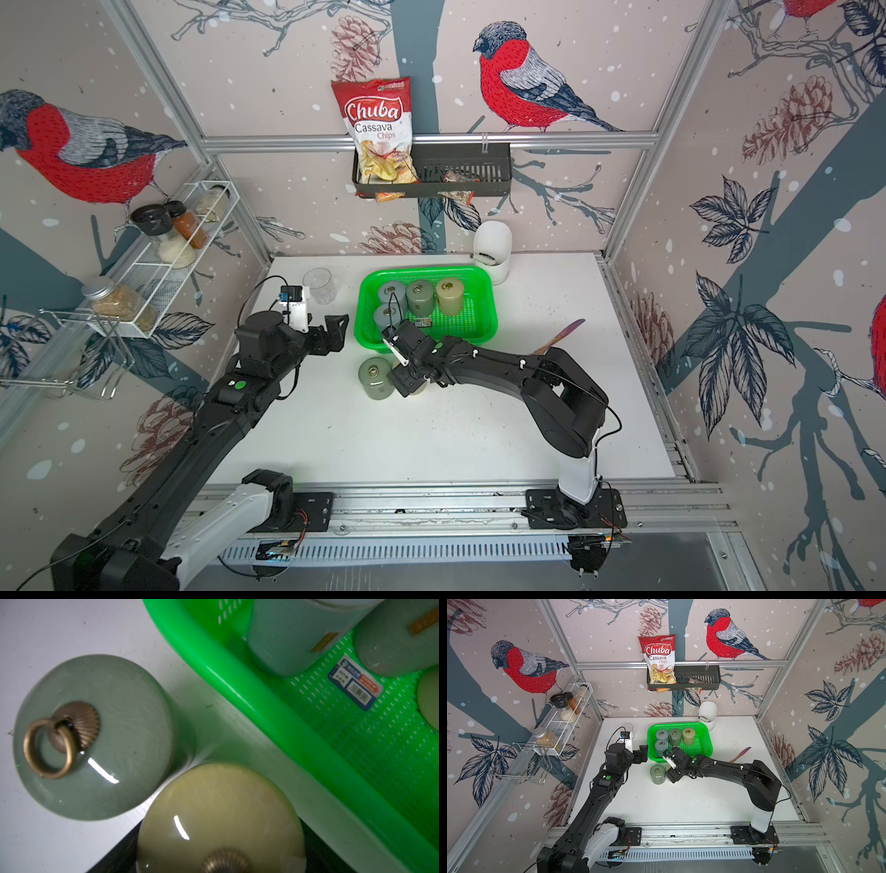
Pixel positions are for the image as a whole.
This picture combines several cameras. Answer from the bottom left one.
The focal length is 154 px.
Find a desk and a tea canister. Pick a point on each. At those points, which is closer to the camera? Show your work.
Desk: pixel (59, 635), depth ~ 16.7 cm
Tea canister: pixel (221, 812), depth ~ 6.6 cm
Compare the depths: 6.6 < 16.7
Closer: tea canister
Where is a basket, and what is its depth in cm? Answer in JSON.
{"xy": [273, 712], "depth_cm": 6.5}
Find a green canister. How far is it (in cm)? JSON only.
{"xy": [94, 736], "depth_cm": 6.6}
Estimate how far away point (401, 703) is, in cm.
16.6
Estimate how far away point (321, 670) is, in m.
0.17
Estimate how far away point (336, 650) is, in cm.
17.1
